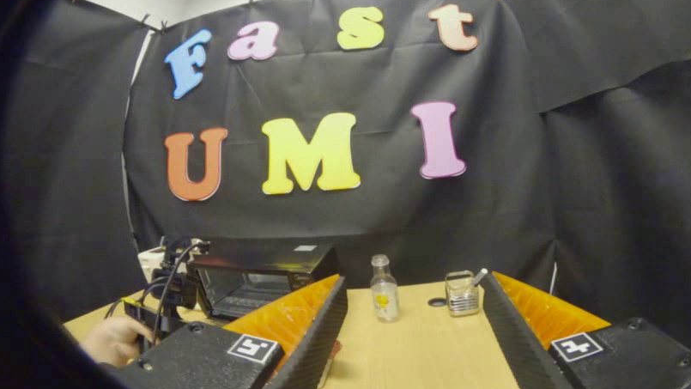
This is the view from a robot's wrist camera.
**Calculate the distance from point (387, 11) to point (207, 63). (in centimeters)**
Around 77.2 centimeters.

**From the camera's point of view, is point (387, 11) more than 40 centimeters away? Answer yes or no.**
Yes.

**Tell me the depth offset from point (542, 360) to point (388, 180). (in centimeters)**
Around 80.7 centimeters.

**camera to point (267, 170) distance pls
(in centimeters)**
Around 92.8 centimeters.

**Estimate the distance from the camera to point (511, 105). (in centimeters)**
Around 77.4 centimeters.

